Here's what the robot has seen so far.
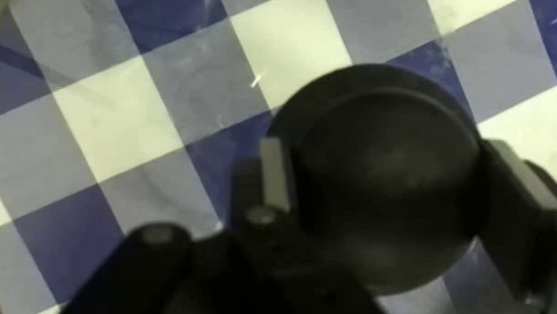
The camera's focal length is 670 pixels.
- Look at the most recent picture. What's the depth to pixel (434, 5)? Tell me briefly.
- It's 0.284 m away.
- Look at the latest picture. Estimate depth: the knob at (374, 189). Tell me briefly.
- About 0.154 m from the camera.
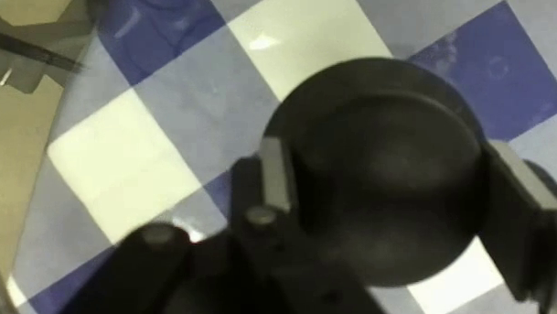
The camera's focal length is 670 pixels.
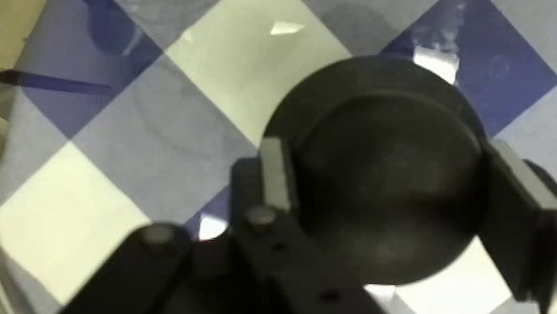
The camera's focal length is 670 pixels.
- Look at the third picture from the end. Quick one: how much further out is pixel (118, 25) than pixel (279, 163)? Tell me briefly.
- Roughly 0.124 m farther from the camera.
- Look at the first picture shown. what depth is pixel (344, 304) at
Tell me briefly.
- Somewhere near 0.097 m.
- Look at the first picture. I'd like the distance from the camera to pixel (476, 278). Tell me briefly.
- Approximately 0.306 m.
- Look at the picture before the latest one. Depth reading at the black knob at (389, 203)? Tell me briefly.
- I'd say 0.155 m.
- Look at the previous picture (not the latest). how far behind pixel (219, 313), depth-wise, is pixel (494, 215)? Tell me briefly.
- Close to 0.040 m.
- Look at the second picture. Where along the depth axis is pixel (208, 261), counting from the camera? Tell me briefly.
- The depth is 0.121 m.
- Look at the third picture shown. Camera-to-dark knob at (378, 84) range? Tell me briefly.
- About 0.160 m from the camera.
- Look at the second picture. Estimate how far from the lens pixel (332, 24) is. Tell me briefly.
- Around 0.225 m.
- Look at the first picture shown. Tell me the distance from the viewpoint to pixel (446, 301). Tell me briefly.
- Roughly 0.308 m.
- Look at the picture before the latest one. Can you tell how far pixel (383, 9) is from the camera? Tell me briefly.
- 0.223 m or so.
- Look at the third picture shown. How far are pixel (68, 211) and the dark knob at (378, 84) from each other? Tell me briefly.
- Just about 0.114 m.
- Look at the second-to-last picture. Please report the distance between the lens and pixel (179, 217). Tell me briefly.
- It's roughly 0.249 m from the lens.
